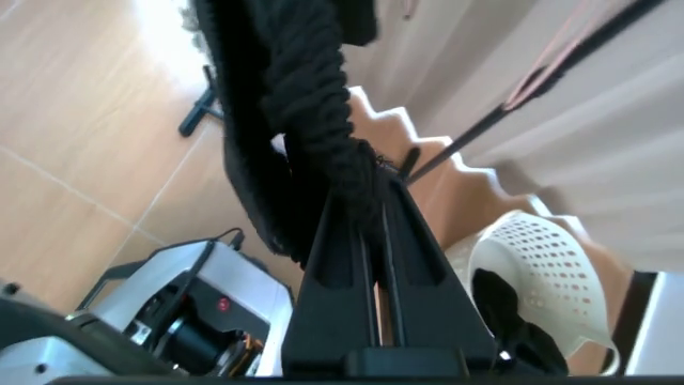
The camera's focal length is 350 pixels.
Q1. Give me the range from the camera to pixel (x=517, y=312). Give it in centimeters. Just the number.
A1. 123.0

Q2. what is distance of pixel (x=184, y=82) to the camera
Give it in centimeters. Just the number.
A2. 130.5

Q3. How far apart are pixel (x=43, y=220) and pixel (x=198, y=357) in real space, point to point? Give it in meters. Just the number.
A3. 0.734

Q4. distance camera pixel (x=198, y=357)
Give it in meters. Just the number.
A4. 0.921

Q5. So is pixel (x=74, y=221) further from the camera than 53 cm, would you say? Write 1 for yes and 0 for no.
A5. 1

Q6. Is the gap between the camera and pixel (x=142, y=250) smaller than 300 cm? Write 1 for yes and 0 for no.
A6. 1

